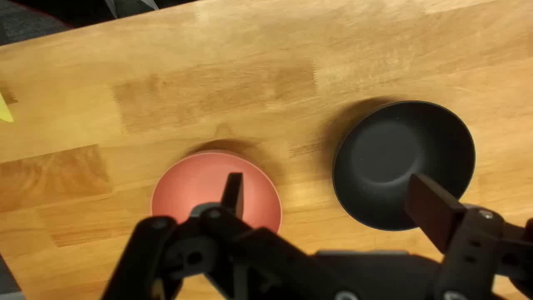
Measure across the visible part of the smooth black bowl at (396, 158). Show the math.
Real size ≈ 17.4 cm
Edges: (341, 204), (464, 124)
Size in pixels = sqrt((464 - 341)^2 + (204 - 124)^2) = 147 px
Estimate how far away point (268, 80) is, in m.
0.407
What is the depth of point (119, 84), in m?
0.411
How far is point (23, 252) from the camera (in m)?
0.503
